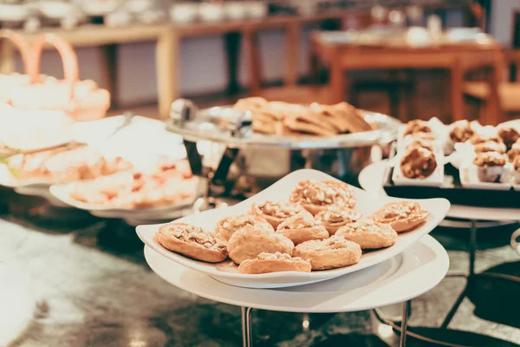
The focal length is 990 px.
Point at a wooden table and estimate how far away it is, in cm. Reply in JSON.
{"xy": [413, 61], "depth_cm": 474.8}
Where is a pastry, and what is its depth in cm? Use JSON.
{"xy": [191, 242], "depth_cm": 121.5}
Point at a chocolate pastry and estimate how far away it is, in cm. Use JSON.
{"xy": [418, 163], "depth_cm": 151.3}
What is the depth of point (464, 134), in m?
1.67
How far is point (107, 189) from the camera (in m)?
1.69
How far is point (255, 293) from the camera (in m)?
1.19
